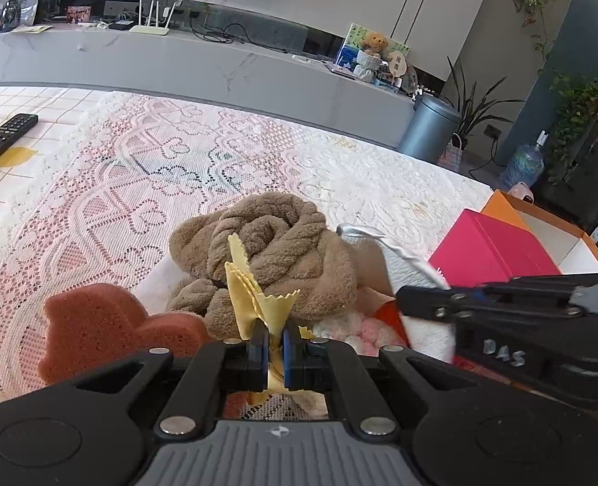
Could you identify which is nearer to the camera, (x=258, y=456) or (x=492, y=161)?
(x=258, y=456)

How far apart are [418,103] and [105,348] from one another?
6.224 ft

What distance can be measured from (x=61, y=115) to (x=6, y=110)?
116mm

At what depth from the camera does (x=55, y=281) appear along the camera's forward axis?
217mm

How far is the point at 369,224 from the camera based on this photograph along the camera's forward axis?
0.423 m

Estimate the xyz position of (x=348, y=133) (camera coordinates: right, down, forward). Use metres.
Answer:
(0.277, -0.611, 1.819)

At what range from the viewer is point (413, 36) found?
5.503 feet

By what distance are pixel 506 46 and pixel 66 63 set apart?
2.665 m

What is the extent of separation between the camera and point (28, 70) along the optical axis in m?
1.196

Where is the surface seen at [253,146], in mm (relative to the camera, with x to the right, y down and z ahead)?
(-64, -136, 464)

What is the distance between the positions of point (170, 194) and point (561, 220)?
1.817ft

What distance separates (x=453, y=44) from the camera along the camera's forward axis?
5.634 feet

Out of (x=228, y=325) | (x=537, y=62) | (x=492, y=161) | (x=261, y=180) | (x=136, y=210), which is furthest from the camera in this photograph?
(x=492, y=161)

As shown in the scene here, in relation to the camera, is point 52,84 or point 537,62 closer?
point 52,84

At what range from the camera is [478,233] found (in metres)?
0.248

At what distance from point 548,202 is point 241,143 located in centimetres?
292.5

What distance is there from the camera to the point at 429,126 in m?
1.640

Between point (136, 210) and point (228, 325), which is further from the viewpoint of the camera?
point (136, 210)

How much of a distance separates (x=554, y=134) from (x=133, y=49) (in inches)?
117.99

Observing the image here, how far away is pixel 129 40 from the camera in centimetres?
127.9

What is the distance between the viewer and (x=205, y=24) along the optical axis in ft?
4.970

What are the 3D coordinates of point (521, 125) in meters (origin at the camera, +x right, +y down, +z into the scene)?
(1.746, -0.914, 2.131)

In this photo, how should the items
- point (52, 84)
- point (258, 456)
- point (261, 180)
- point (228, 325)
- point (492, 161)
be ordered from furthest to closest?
1. point (492, 161)
2. point (52, 84)
3. point (261, 180)
4. point (228, 325)
5. point (258, 456)
